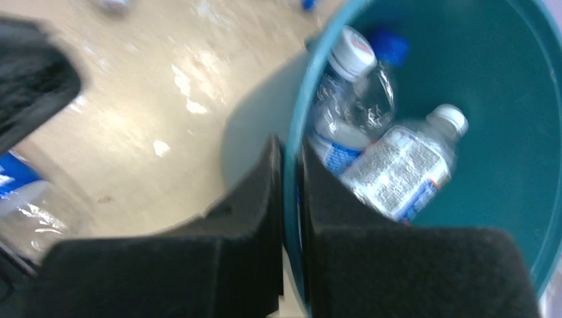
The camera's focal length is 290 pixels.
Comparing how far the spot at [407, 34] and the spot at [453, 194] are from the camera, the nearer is the spot at [407, 34].
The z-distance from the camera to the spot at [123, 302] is 1.4 inches.
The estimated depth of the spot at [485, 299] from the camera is 1.4 inches.
